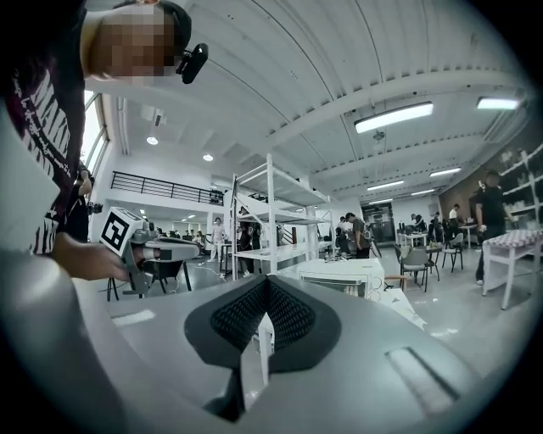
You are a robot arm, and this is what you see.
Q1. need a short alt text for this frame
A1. Gripper-camera view of a busy, open workspace with people, tables and white shelving.

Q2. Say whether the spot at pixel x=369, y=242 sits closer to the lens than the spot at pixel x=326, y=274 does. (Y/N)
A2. N

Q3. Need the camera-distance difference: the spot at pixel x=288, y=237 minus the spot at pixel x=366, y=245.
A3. 12.3 feet

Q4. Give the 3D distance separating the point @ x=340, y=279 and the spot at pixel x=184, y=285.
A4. 8.8 feet

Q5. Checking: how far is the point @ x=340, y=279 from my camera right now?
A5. 1.6 feet

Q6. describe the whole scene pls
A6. A wide fisheye shot shows a large indoor space with a white ceiling, strip lights and people standing around tables and chairs. A person in a dark printed top and a cap stands close by on the left, near a black-and-white square marker. Dark gripper fingers fill the bottom centre, with an empty-looking white shelving frame behind them.

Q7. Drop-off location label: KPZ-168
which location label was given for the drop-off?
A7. The drop-off label is KPZ-168.

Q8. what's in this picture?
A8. A fisheye view from a gripper with dark ribbed fingers, looking out over a big bright room with white shelving, tables, chairs and several people.

